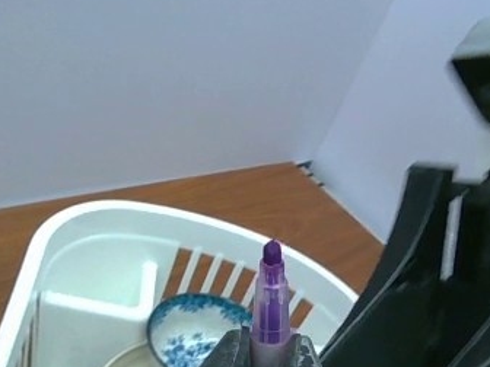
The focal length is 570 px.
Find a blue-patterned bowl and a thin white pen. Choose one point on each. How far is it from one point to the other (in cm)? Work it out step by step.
Blue-patterned bowl: pixel (190, 329), depth ≈ 53.1 cm
Thin white pen: pixel (266, 322), depth ≈ 14.0 cm
Difference across the image ≈ 10.9 cm
Depth difference = 53.1 − 14.0 = 39.1 cm
Total distance = √(difference across the image² + depth difference²) = √(10.9² + 39.1²) = 40.6 cm
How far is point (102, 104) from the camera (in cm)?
68.4
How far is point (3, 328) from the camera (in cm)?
36.6
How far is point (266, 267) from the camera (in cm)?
13.7
